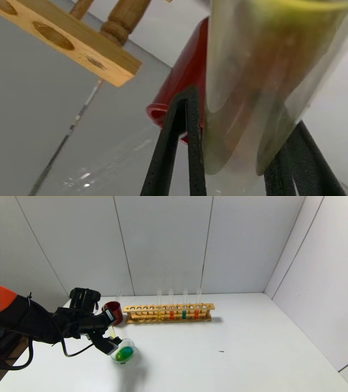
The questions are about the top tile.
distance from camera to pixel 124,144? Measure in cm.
40.7

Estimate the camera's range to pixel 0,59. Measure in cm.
37.3

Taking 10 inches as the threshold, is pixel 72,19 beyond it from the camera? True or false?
False.

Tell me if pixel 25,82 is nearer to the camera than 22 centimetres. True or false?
False.

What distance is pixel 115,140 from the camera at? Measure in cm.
40.4

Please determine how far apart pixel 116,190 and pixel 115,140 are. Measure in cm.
5.2

